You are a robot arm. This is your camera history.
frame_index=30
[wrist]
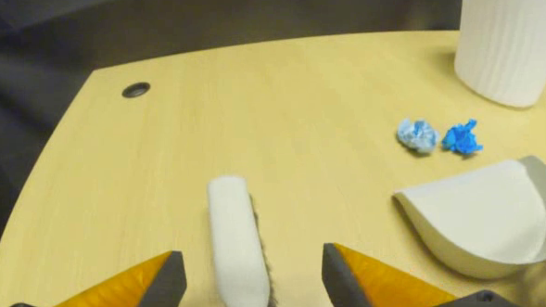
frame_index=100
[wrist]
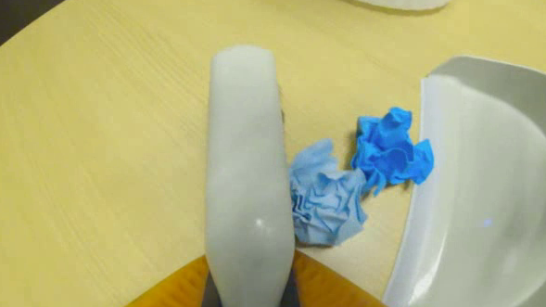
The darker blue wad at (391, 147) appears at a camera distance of 16.4 cm.
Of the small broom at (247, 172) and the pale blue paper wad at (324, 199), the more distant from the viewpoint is the pale blue paper wad.
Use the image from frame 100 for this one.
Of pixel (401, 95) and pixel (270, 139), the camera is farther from pixel (401, 95).
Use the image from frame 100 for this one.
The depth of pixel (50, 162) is 18.7 cm.
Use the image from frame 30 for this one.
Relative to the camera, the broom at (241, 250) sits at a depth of 20.8 cm.
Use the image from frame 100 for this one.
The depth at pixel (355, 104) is 20.8 cm.
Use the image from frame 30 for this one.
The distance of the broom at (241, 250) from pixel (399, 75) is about 48.2 cm.
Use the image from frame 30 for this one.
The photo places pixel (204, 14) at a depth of 54.4 cm.
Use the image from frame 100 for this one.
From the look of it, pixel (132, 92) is 21.5 cm from the camera.
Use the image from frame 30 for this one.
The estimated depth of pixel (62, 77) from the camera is 55.7 cm.
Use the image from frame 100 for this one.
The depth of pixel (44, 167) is 18.5 cm.
